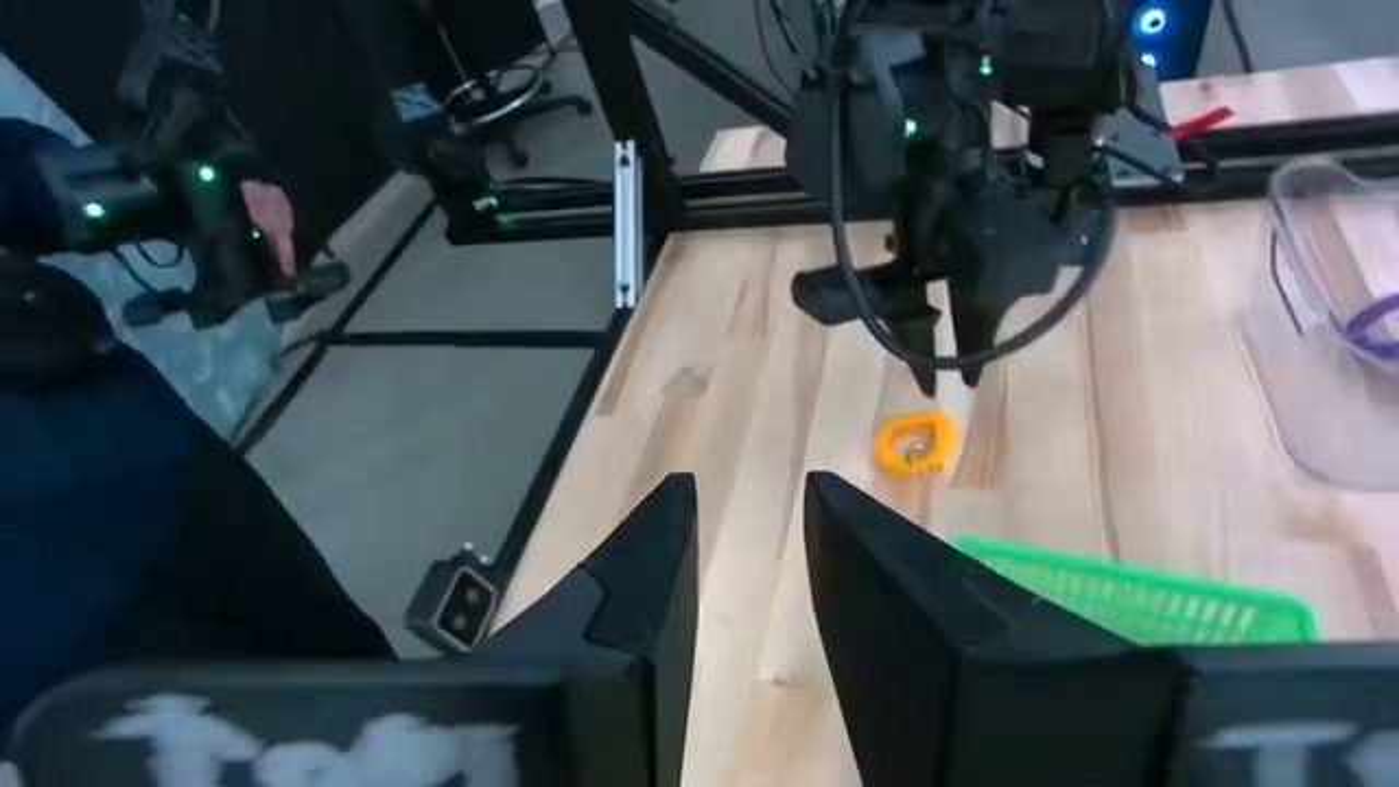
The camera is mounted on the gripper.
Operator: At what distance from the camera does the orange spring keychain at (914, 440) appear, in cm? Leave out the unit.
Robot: 48.1
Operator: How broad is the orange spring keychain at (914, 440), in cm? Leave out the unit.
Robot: 5.2
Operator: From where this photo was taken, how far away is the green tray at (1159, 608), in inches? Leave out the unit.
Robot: 13.3
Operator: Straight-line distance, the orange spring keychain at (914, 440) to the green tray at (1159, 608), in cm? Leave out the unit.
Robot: 17.5
